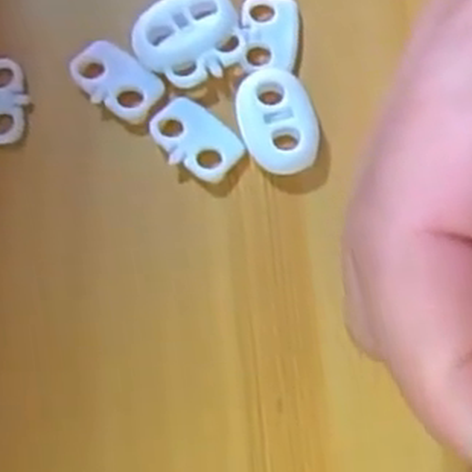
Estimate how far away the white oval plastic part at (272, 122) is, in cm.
18.8
